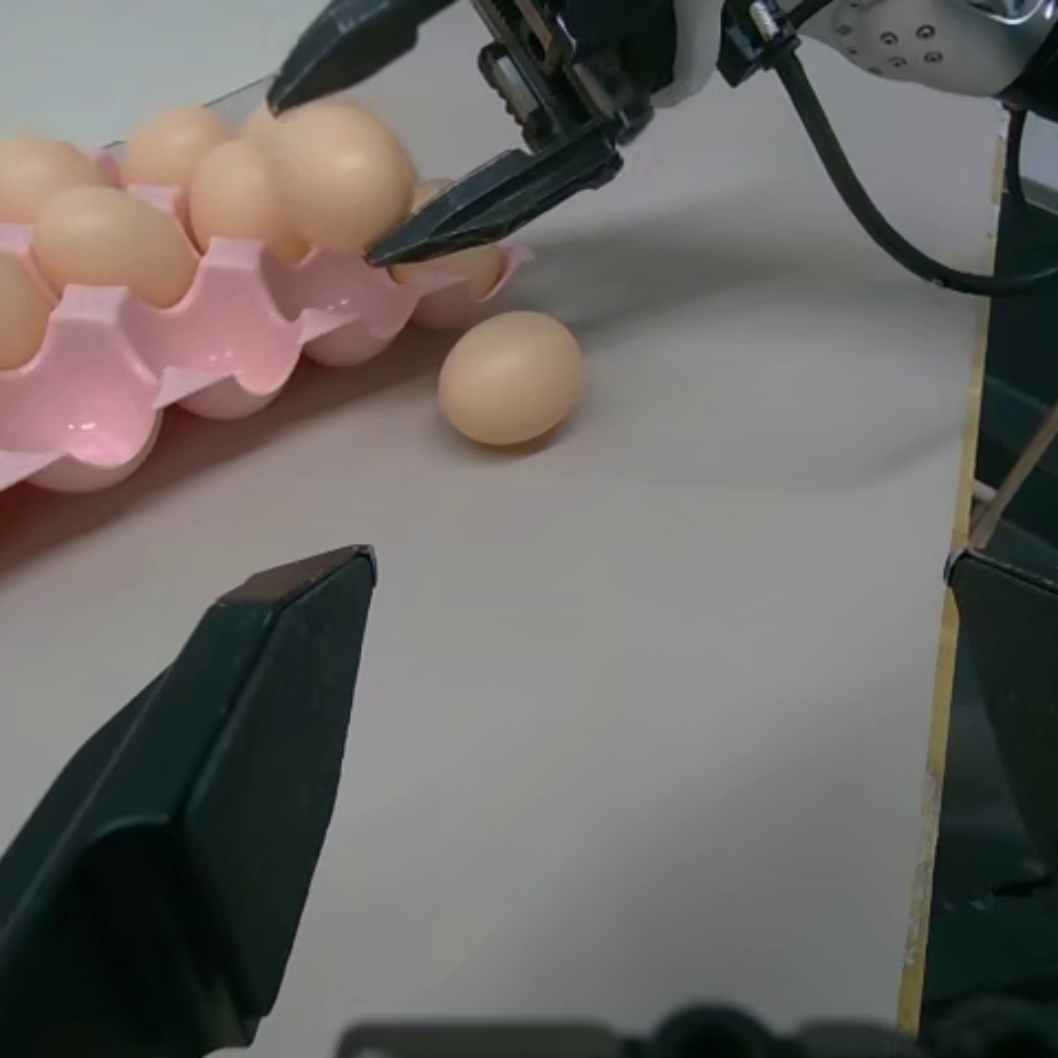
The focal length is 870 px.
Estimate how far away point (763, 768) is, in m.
0.208
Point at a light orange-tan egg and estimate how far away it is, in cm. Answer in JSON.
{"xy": [514, 373], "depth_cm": 25.8}
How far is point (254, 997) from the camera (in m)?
0.068
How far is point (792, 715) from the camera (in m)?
0.219
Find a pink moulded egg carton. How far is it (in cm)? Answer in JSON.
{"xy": [62, 424], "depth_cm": 23.1}
